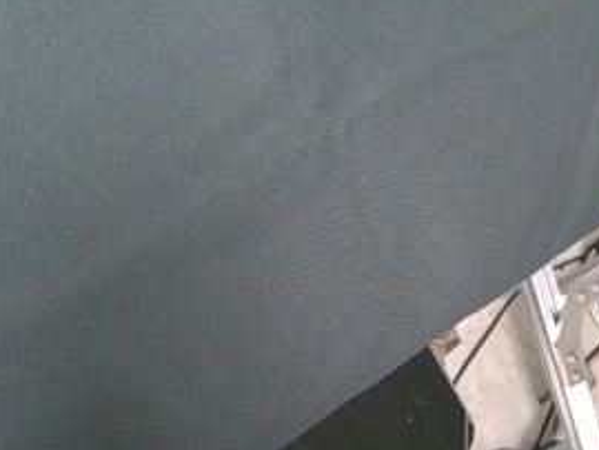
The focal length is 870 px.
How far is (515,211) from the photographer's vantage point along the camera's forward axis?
25.1cm

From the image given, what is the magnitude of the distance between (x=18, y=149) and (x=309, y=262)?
7.4 centimetres

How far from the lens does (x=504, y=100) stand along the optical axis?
0.25 metres

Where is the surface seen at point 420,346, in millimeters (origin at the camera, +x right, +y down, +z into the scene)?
(34, 34, 238)

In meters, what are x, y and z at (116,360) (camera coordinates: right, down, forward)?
(-0.043, 0.032, 0.207)

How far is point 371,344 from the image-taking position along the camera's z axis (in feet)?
0.77

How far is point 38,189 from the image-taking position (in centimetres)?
20.0

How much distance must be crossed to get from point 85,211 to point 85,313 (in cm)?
2.3

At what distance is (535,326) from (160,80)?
43.34 inches

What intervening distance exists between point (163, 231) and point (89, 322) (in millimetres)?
27

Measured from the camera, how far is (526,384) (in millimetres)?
1308

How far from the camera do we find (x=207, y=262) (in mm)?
215

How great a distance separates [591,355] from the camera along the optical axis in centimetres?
134.2

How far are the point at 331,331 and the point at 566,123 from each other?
9.7 centimetres

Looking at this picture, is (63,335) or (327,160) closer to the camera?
(63,335)

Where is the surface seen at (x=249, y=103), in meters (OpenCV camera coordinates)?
(-0.012, -0.029, 0.218)

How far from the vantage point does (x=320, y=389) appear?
0.23m

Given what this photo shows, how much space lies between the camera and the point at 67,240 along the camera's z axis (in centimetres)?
20.2

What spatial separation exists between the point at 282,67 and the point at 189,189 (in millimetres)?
38
